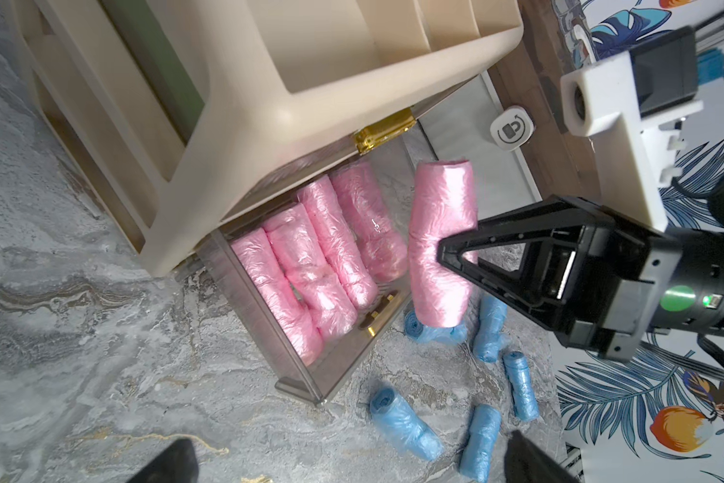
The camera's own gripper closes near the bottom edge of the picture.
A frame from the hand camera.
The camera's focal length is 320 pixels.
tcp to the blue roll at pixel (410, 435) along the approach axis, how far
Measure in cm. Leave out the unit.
20.1

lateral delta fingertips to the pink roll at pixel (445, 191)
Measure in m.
right 0.059

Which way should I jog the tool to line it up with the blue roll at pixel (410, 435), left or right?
right

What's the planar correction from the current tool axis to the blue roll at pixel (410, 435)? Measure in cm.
right 6.8; down 24.7

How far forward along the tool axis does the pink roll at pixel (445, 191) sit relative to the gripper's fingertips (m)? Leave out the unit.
0.146

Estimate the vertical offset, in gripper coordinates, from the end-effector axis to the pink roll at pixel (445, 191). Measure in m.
up 0.038

